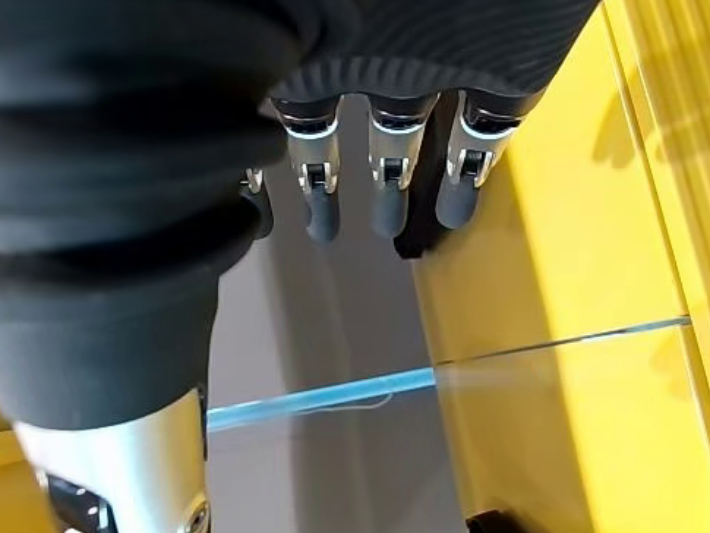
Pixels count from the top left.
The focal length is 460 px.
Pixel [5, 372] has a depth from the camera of 58mm.
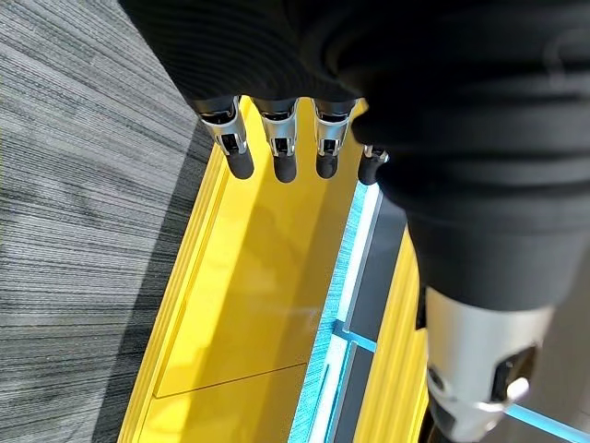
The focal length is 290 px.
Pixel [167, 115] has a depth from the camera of 595mm.
